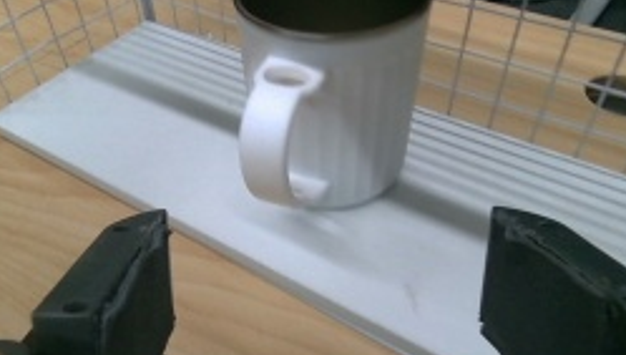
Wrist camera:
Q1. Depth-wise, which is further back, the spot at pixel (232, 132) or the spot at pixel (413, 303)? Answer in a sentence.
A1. The spot at pixel (232, 132) is the farther one.

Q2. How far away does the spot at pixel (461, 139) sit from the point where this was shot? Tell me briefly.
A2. 32.7 cm from the camera.

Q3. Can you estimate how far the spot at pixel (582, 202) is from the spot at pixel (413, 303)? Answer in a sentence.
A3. I'd say 11.2 cm.

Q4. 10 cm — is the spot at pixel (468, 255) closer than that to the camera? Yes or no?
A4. No.

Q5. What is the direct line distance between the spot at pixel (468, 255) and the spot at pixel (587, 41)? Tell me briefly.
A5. Approximately 25.9 cm.

